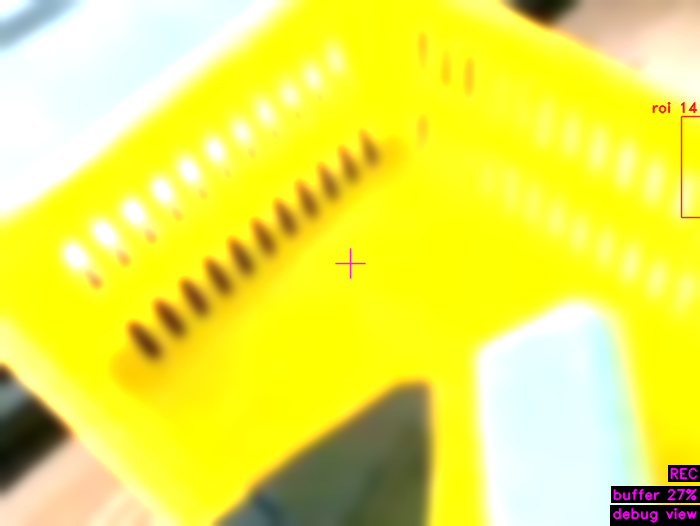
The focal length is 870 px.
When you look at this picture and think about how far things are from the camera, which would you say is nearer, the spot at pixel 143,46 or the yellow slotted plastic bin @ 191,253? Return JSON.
{"result": "yellow slotted plastic bin @ 191,253"}
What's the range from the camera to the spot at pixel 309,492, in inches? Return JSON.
{"result_in": 3.0}
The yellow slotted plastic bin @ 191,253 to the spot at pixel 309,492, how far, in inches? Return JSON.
{"result_in": 5.0}
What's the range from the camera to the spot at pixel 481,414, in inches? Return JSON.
{"result_in": 6.8}
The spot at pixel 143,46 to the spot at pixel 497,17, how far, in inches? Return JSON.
{"result_in": 59.5}
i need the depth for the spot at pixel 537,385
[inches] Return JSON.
{"result_in": 6.5}
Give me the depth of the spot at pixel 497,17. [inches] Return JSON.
{"result_in": 7.2}
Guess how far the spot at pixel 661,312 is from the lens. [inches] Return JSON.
{"result_in": 7.7}
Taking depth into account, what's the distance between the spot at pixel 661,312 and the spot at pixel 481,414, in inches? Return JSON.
{"result_in": 2.2}
